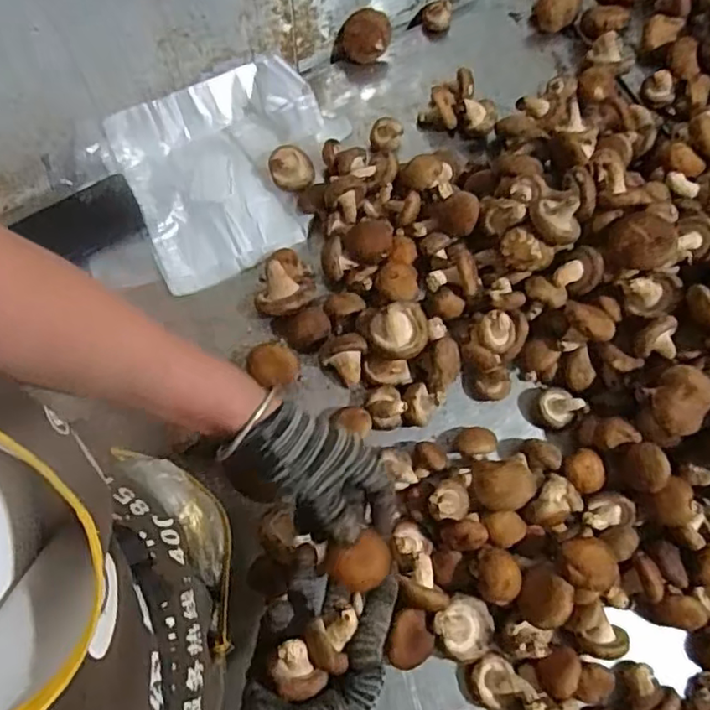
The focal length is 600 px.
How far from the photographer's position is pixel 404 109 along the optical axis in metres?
0.709

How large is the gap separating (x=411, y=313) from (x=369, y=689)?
0.326 m

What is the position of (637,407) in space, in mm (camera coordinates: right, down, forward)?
(267, 50, 572)

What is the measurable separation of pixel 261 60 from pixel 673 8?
0.474 metres

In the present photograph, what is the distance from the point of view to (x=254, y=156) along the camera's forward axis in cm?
68.1

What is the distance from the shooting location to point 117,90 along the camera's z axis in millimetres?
616

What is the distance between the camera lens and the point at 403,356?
0.576 metres

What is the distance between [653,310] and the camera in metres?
0.563

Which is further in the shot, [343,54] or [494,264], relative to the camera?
[343,54]

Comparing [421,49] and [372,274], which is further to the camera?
[421,49]

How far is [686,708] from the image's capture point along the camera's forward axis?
1.662 feet

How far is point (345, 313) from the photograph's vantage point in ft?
1.988

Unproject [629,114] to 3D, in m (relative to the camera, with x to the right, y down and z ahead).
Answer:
(0.295, -0.258, 0.657)

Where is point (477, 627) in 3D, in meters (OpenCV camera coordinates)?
(0.108, 0.241, 0.526)

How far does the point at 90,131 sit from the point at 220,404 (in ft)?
1.319

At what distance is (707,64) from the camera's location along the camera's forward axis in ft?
2.207

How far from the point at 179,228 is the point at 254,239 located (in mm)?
82

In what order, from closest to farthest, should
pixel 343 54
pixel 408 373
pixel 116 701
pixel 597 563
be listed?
pixel 116 701 → pixel 597 563 → pixel 408 373 → pixel 343 54

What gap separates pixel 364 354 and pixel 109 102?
0.371 m

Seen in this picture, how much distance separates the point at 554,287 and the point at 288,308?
0.257 m

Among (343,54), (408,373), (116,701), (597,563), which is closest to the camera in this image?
(116,701)

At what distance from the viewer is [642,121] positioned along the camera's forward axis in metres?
0.666

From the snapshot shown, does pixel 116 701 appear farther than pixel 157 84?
No
